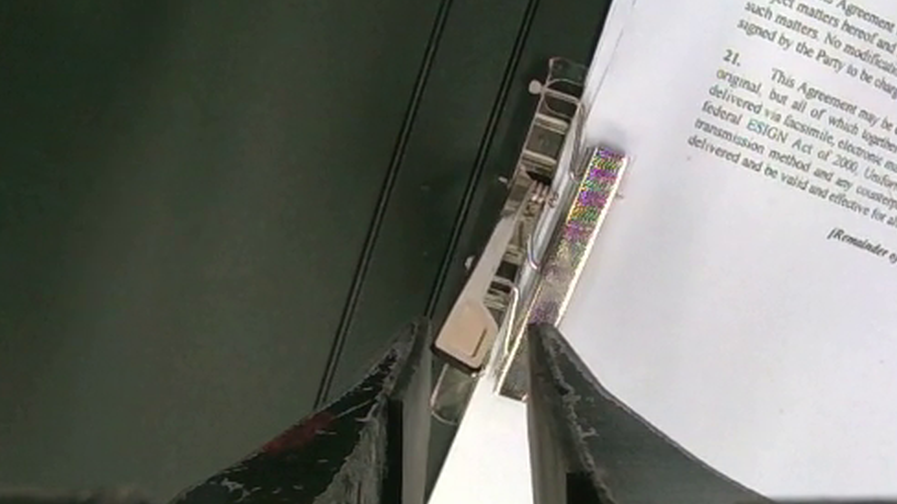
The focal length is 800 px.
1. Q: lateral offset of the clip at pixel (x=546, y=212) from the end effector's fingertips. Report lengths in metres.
Right by 0.016 m.
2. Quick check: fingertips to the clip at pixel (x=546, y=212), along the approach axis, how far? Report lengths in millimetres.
54 mm.
